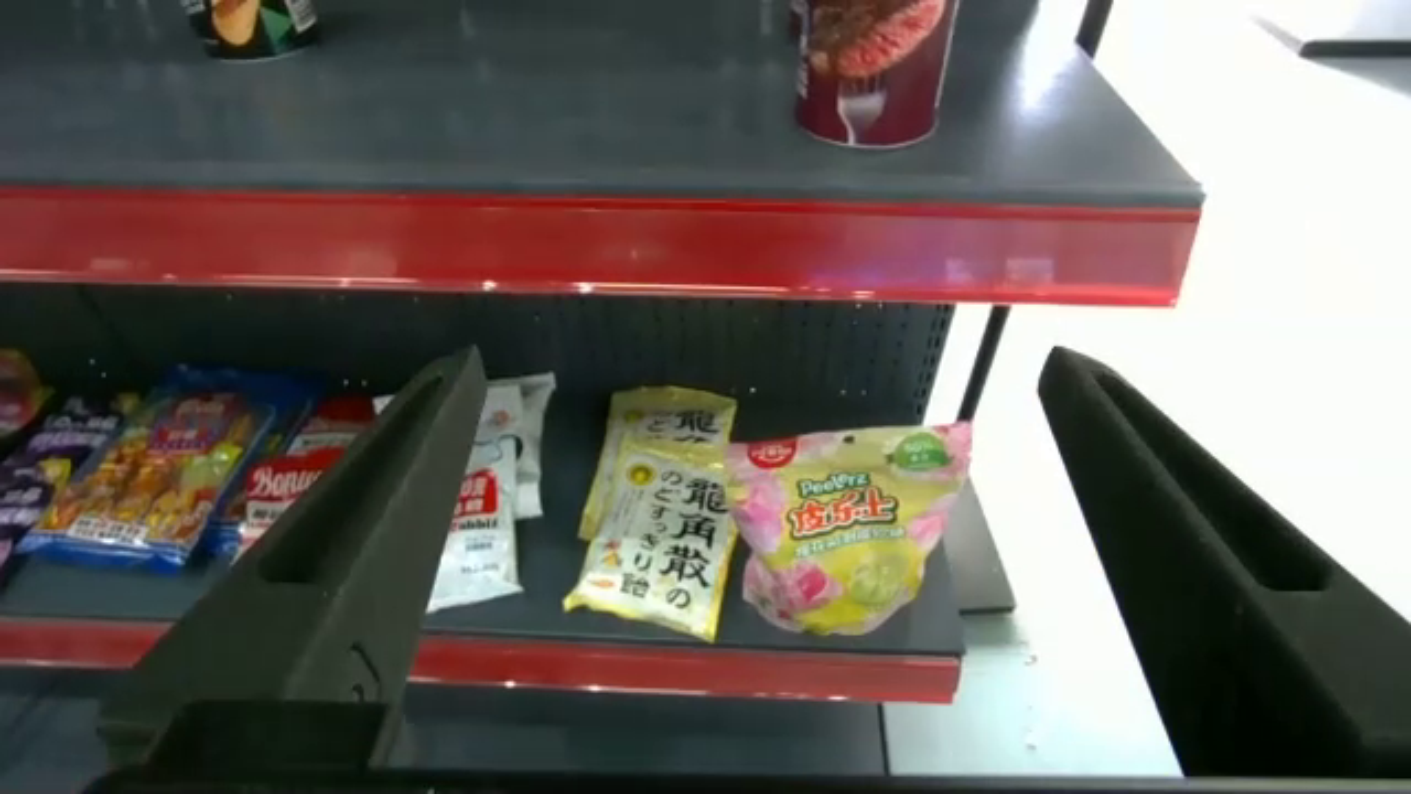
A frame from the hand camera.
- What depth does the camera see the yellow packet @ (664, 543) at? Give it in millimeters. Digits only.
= 640
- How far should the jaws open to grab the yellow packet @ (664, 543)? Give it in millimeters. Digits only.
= 116
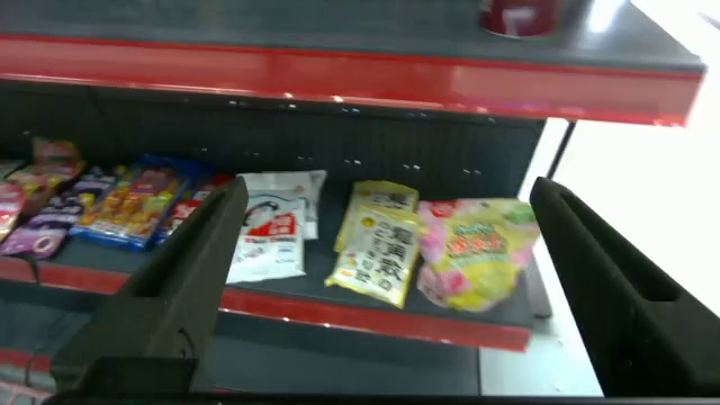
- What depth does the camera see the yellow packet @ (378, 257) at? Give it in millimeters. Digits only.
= 639
